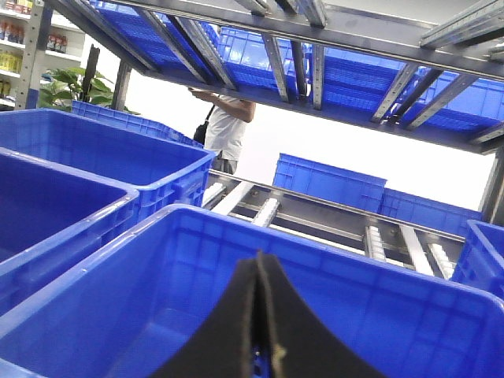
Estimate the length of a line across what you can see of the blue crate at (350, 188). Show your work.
Actual span ≈ 42.5 cm
Edges: (276, 169), (381, 196)
Span in pixels = √((381 − 276)² + (196 − 169)²) = 108 px
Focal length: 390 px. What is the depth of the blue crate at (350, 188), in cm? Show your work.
Distance = focal length × actual span / span in pixels = 390 × 42.5 / 108 = 153.5 cm
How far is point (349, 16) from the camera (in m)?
1.078
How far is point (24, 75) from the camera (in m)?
1.557
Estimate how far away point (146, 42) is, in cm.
172.4
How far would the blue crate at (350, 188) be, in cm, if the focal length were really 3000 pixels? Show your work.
Distance = focal length × actual span / span in pixels = 3000 × 42.5 / 108 = 1180.6 cm
